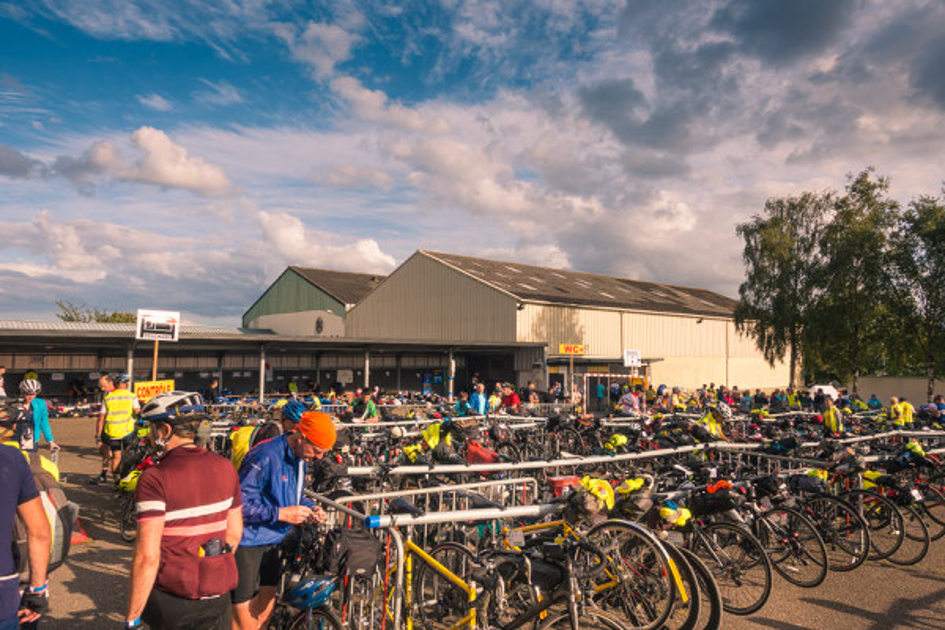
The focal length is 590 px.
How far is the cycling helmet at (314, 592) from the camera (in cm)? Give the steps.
Endpoints: (285, 595), (334, 590)
Physical size: about 26.9 cm
Size in the image = sqrt((334 - 285)^2 + (595 - 590)^2) = 49 px
Distance = focal length * physical size / size in the image = 590 * 26.9 / 49 = 323.9 cm
